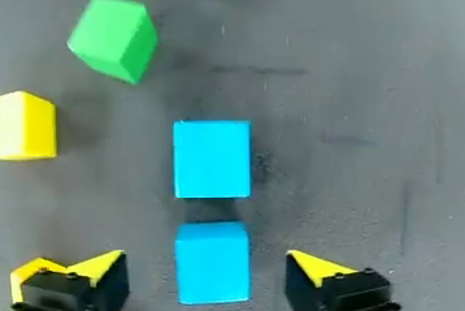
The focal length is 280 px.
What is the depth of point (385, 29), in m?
0.139
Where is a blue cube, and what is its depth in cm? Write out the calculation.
Pixel: (211, 260)
Endpoints: (175, 262), (250, 262)
Apparent span = 250 − 175 = 75 px
Physical span ≈ 3.0 cm
Depth = focal length × physical span ÷ apparent span = 280 × 3.0 ÷ 75 = 11.2 cm
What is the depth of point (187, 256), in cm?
10.7
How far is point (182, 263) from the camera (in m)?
0.107
